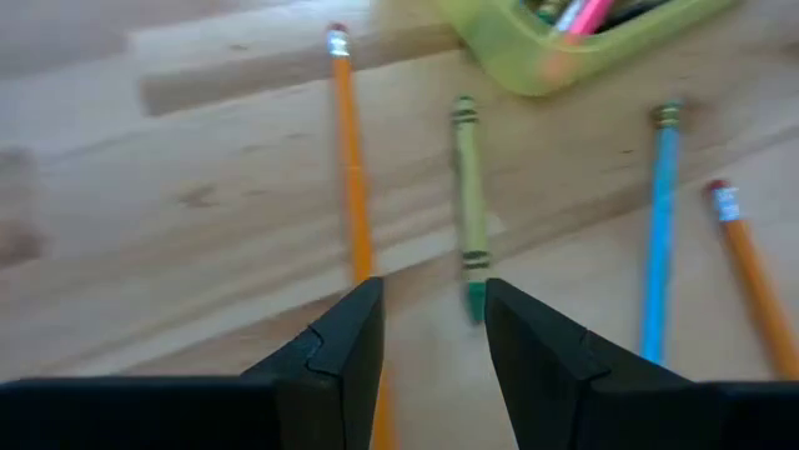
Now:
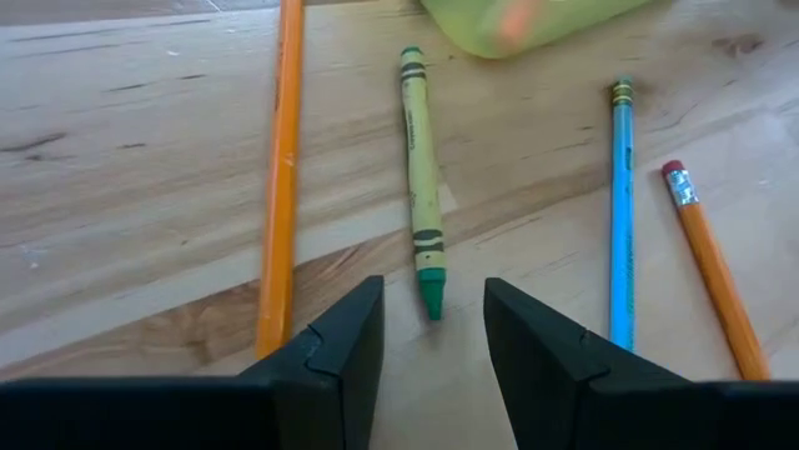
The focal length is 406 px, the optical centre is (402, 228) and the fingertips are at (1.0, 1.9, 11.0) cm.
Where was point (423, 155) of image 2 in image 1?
[472, 188]
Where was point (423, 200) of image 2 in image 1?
[471, 226]
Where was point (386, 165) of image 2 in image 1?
[443, 197]
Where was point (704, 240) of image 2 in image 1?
[747, 253]
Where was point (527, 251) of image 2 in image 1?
[566, 266]
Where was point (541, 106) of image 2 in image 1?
[586, 134]
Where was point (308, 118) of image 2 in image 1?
[377, 163]
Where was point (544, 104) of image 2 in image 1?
[590, 131]
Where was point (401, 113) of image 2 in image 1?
[454, 153]
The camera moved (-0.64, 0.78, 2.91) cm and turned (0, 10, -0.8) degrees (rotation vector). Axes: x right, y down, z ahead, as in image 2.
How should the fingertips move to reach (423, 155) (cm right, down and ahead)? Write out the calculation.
Match in image 1: (472, 188)
Lens distortion: small
Corrected for the turn = (472, 188) rotated by (0, -10, 0.8) degrees = (401, 189)
Parallax in y = 189 - 155 = 34 px
Pixels from centre = 189 - 228 = -39 px
Depth = (focal length · move down - pixels from centre · move ahead) / parallax = (406 · 0.78 - (-39) · 2.91) / 34 = (316.68 - (-113.49)) / 34 = 430.17 / 34 = 12.7 cm
Right of the camera = (x - centre x) · depth / focal length = (423 - 402) · 12.7 / 406 = 0.7 cm
Down from the camera = (y - centre y) · depth / focal length = (155 - 228) · 12.7 / 406 = -2.3 cm
Offset = (right, down, depth) - fingertips = (0.7, -2.3, 12.7) - (1.0, 1.9, 11.0) = (-0.3, -4.2, 1.7) cm
Between the fingers? no
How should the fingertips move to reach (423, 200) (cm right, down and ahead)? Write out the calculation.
Match in image 1: (471, 226)
Lens distortion: small
Corrected for the turn = (471, 226) rotated by (0, -10, 0.8) degrees = (400, 226)
Parallax in y = 226 - 200 = 26 px
Pixels from centre = 226 - 228 = -2 px
Depth = (focal length · move down - pixels from centre · move ahead) / parallax = (406 · 0.78 - (-2) · 2.91) / 26 = (316.68 - (-5.82)) / 26 = 322.5 / 26 = 12.4 cm
Right of the camera = (x - centre x) · depth / focal length = (423 - 402) · 12.4 / 406 = 0.6 cm
Down from the camera = (y - centre y) · depth / focal length = (200 - 228) · 12.4 / 406 = -0.9 cm
Offset = (right, down, depth) - fingertips = (0.6, -0.9, 12.4) - (1.0, 1.9, 11.0) = (-0.4, -2.8, 1.4) cm
Between the fingers? no
